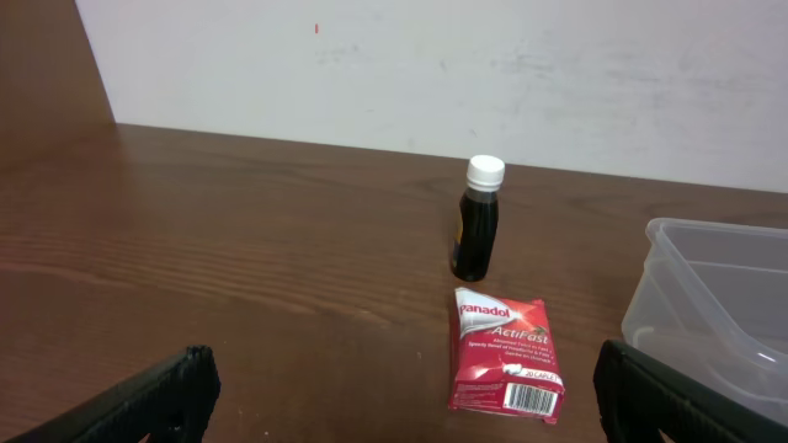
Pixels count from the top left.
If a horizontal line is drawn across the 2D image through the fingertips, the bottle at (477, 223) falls above it.
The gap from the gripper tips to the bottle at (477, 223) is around 25.4 centimeters.
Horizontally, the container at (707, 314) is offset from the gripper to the right.
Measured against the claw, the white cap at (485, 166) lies right.
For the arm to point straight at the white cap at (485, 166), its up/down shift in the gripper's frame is 2.8 centimeters down.
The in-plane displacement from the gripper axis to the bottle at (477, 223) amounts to 6.8 centimeters right and 7.7 centimeters down.
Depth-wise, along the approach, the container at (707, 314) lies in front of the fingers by 10.7 centimeters.
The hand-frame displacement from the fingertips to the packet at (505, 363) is 6.9 centimeters right, 11.9 centimeters down and 11.6 centimeters forward.
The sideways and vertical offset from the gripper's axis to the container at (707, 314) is 17.5 centimeters right and 7.2 centimeters down.
